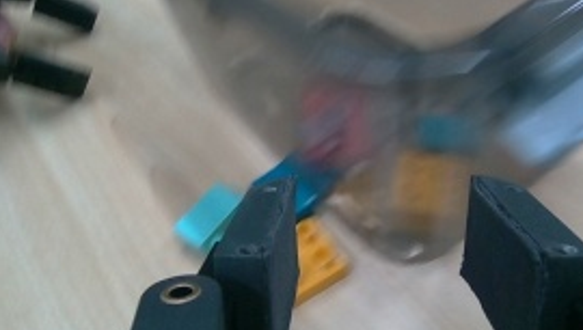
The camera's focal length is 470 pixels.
Input: I need to know: is the spot at column 465, row 141 nearer the camera than the spot at column 223, row 208 is?
Output: yes
Input: distance from camera to the spot at column 443, row 177? Round it.
Output: It's 6 inches away.
Input: Of the spot at column 186, row 180 and the spot at column 538, row 234, which sits deeper in the scene?
Output: The spot at column 186, row 180, by depth.
Input: camera to the spot at column 286, row 171 distance pls
Round it.
Output: Its depth is about 10 inches.
Input: Tell me how far into the scene the spot at column 363, row 20 sits, measured from the camera. Round it.
Output: I'd say 13 inches.
Input: how far apart the spot at column 223, row 208 and the spot at column 538, row 234
Round it.
Output: My estimate is 7 inches.
